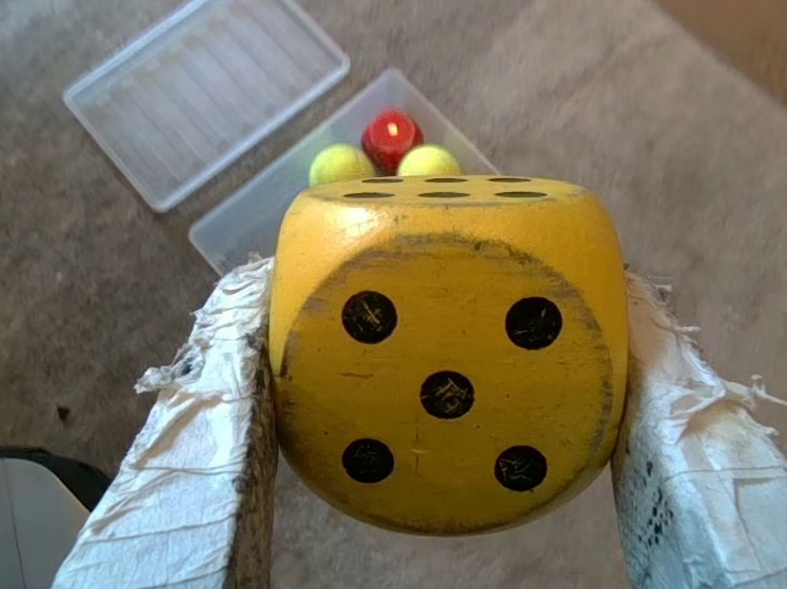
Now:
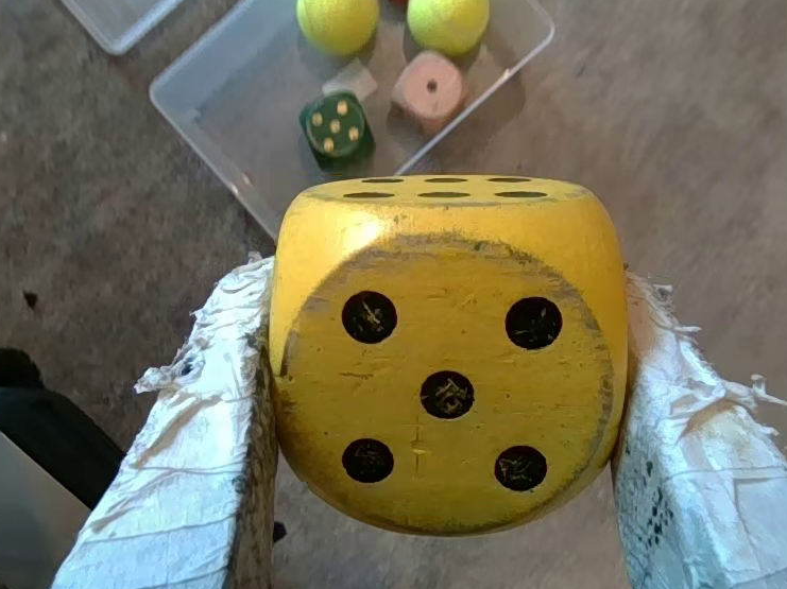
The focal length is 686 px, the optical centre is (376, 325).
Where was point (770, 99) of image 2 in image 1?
[693, 247]
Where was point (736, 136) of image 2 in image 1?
[669, 276]
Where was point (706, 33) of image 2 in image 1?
[635, 198]
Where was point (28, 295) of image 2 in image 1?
[61, 409]
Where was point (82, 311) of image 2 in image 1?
[108, 423]
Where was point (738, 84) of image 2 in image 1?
[666, 236]
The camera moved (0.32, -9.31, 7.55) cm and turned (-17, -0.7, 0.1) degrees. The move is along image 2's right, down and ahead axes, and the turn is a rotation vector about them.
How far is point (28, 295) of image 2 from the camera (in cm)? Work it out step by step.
Match in image 1: (61, 409)
Lens distortion: small
With the camera's turn undone = (61, 409) rotated by (17, 0.7, -0.1) degrees = (69, 204)
Disparity in y = 204 − 295 = -91 px
Pixels from centre = 204 − 325 = -121 px
Depth = (focal length × move down − pixels from centre × move ahead) ÷ disparity = (686 × (-9.31) − (-121) × 7.55) ÷ (-91) = (-6386.66 − (-913.55)) ÷ (-91) = -5473.11 ÷ (-91) = 60.1 cm
